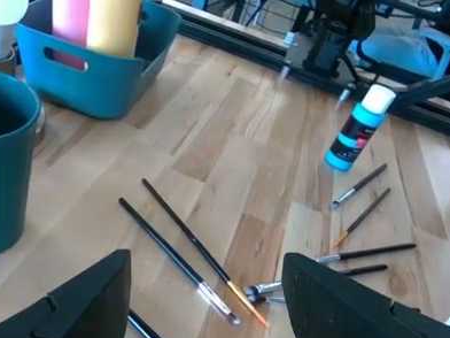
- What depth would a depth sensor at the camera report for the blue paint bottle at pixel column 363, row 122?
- 16.2 inches
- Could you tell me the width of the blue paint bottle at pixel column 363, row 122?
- 1.2 inches
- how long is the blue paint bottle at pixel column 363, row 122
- 4.0 inches
